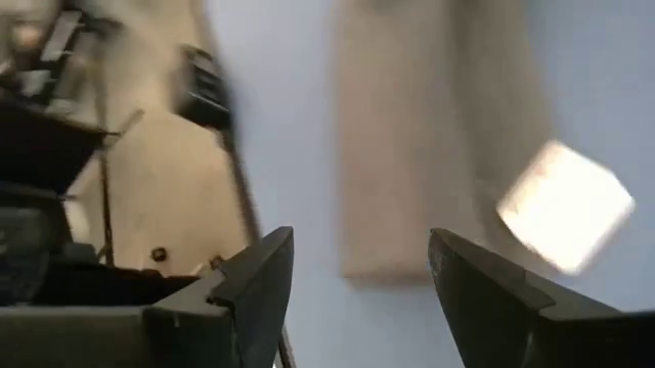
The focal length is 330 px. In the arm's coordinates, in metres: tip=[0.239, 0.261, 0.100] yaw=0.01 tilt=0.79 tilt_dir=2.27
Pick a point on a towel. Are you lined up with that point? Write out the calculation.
Towel: pixel (410, 133)
Going straight down, the gripper lands at: (440, 249)
Offset right in the picture ≈ -0.015 m
Offset up in the picture ≈ 0.075 m
Picture right, in the arm's axes = (cos(yaw), sin(yaw)) = (cos(0.01), sin(0.01)) = (1.000, 0.010)
Picture up, in the arm's axes = (-sin(yaw), cos(yaw)) = (-0.010, 1.000)
Move = offset right · picture right + offset up · picture up = -0.015 · (1.000, 0.010) + 0.075 · (-0.010, 1.000) = (-0.016, 0.075) m
Target = tip + move = (0.239, 0.261) + (-0.016, 0.075) = (0.223, 0.336) m
Length of the move = √((-0.016)² + 0.075²) = 0.077 m
Lined up (within 0.02 m)? 0.077 ≥ 0.02, so no
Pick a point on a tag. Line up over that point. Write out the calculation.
Tag: pixel (565, 205)
Going straight down, the gripper lands at: (440, 249)
Offset right in the picture ≈ 0.063 m
Offset up in the picture ≈ 0.020 m
Picture right, in the arm's axes = (cos(yaw), sin(yaw)) = (cos(0.01), sin(0.01)) = (1.000, 0.010)
Picture up, in the arm's axes = (-sin(yaw), cos(yaw)) = (-0.010, 1.000)
Move = offset right · picture right + offset up · picture up = 0.063 · (1.000, 0.010) + 0.020 · (-0.010, 1.000) = (0.063, 0.021) m
Target = tip + move = (0.239, 0.261) + (0.063, 0.021) = (0.302, 0.282) m
Length of the move = √(0.063² + 0.021²) = 0.066 m
Lined up before the move (within 0.02 m)? 0.066 ≥ 0.02, so no
